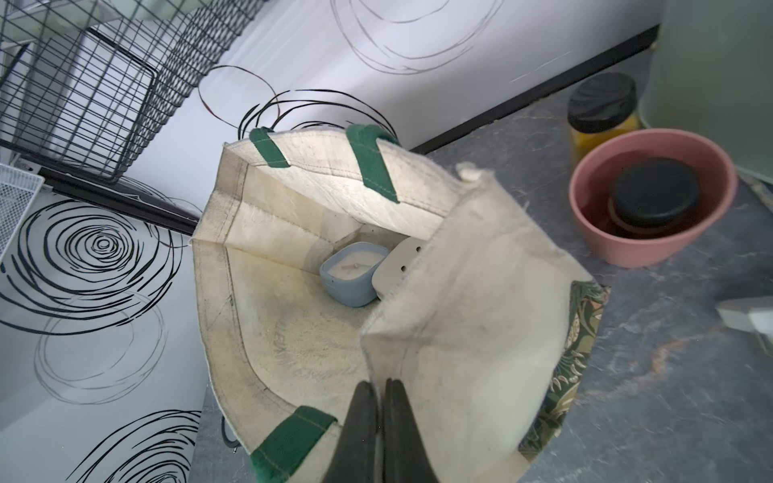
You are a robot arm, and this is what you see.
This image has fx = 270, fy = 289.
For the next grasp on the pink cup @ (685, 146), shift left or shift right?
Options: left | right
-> right
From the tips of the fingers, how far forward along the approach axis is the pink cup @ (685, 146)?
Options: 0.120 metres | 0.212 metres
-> 0.120 metres
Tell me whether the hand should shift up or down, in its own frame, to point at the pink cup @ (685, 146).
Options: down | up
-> up
